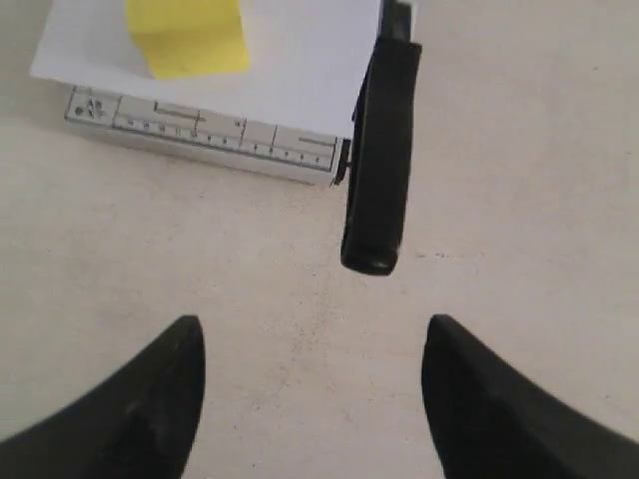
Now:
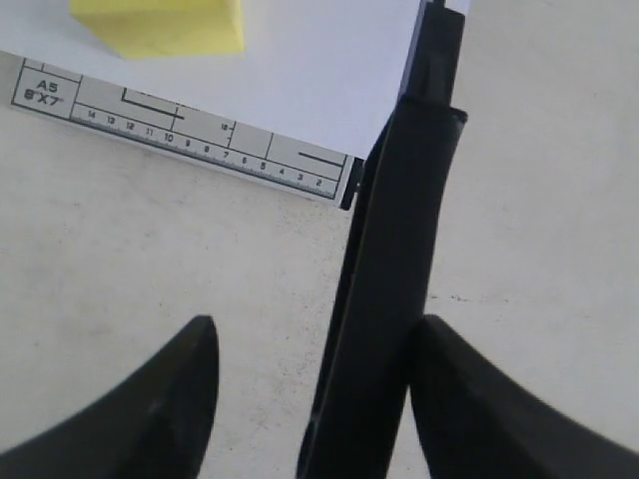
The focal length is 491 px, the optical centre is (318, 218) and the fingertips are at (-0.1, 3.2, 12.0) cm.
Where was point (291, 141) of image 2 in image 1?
[291, 129]
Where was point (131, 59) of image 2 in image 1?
[161, 79]
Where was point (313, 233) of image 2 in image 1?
[314, 212]
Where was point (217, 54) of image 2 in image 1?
[227, 70]
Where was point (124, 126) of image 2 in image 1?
[157, 129]
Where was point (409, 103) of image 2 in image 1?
[382, 42]
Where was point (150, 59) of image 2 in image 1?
[175, 78]
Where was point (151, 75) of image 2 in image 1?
[177, 90]
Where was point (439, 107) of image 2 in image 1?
[402, 43]
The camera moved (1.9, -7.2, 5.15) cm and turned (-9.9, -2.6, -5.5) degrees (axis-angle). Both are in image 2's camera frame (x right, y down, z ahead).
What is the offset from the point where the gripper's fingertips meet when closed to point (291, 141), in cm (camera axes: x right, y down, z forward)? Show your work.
Same point in image 1: (291, 129)
Lens distortion: small
Corrected for the turn = (291, 129) rotated by (9.9, 2.6, 5.5) degrees = (326, 37)
Parallax in y = 37 - 141 = -104 px
Pixels from centre = 37 - 218 = -181 px
Depth = (focal length * move down - pixels from centre * move ahead) / parallax = (491 * (-7.2) - (-181) * 5.15) / (-104) = (-3535.2 - (-932.15)) / (-104) = -2603.05 / (-104) = 25.0 cm
Right of the camera = (x - centre x) * depth / focal length = (291 - 318) * 25.0 / 491 = -1.4 cm
Down from the camera = (y - centre y) * depth / focal length = (141 - 218) * 25.0 / 491 = -3.9 cm
From the fingertips = (right, down, depth) - fingertips = (-1.4, -3.9, 25.0) - (-0.1, 3.2, 12.0) = (-1.3, -7.1, 13.0) cm
Between the fingers? no
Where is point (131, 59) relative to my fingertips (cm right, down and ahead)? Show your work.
Same point in image 1: (161, 79)
Lens distortion: small
Corrected for the turn = (161, 79) rotated by (9.9, 2.6, 5.5) degrees = (194, -30)
Parallax in y = -30 - 59 = -89 px
Pixels from centre = -30 - 218 = -248 px
Depth = (focal length * move down - pixels from centre * move ahead) / parallax = (491 * (-7.2) - (-248) * 5.15) / (-89) = (-3535.2 - (-1277.2)) / (-89) = -2258 / (-89) = 25.4 cm
Right of the camera = (x - centre x) * depth / focal length = (131 - 318) * 25.4 / 491 = -9.7 cm
Down from the camera = (y - centre y) * depth / focal length = (59 - 218) * 25.4 / 491 = -8.2 cm
From the fingertips = (right, down, depth) - fingertips = (-9.7, -8.2, 25.4) - (-0.1, 3.2, 12.0) = (-9.6, -11.4, 13.4) cm
Between the fingers? no
